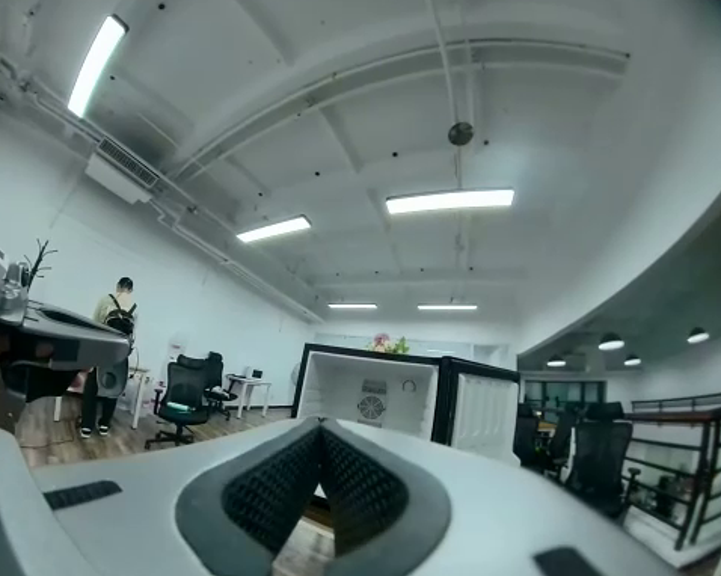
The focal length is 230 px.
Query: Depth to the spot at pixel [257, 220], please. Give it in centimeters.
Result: ~369.9 cm
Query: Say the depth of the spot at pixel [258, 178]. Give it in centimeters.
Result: ~291.7 cm
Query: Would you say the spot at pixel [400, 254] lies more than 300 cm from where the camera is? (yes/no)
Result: Yes
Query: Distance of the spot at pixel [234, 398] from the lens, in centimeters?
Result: ~331.9 cm
